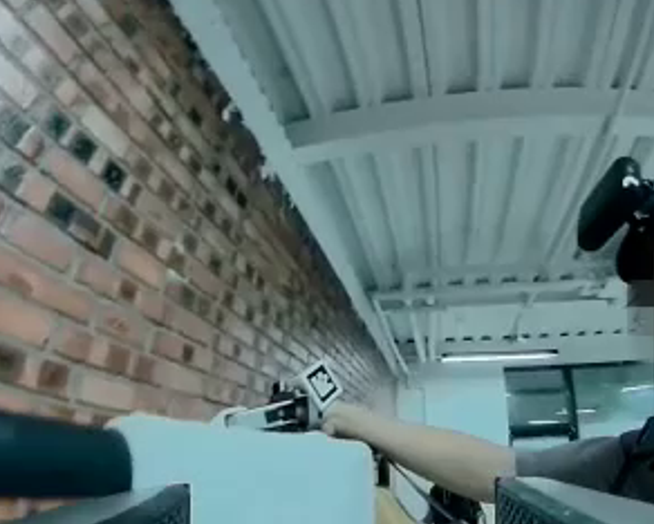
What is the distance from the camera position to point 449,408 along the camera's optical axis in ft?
12.088

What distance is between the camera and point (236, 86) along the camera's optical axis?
1020 mm

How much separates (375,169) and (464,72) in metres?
0.672

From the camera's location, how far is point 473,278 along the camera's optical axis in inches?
103.68

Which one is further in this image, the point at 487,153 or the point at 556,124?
the point at 487,153

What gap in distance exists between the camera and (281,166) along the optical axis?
4.268 feet

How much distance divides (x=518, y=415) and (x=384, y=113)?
158.25 inches

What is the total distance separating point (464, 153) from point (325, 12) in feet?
3.070

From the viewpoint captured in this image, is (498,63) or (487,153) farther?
(487,153)

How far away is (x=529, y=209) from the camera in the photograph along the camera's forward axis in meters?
1.934

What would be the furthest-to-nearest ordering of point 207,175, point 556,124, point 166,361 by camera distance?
point 556,124, point 207,175, point 166,361

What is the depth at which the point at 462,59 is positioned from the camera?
4.128 feet

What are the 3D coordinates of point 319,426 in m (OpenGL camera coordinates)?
(-0.013, -0.246, -0.468)

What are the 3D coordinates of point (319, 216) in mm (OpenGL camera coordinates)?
(-38, 224, -1657)

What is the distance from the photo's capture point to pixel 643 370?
135.98 inches

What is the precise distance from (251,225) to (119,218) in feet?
1.613

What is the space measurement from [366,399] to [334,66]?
207.1cm

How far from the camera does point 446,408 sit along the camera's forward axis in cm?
369.3

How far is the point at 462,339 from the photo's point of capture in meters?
3.943

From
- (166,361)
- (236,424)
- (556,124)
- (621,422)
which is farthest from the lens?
(621,422)

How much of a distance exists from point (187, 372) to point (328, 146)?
112.0cm

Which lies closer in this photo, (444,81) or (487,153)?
(444,81)

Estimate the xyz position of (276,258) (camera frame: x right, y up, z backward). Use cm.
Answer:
(-17.4, 1.3, -117.2)
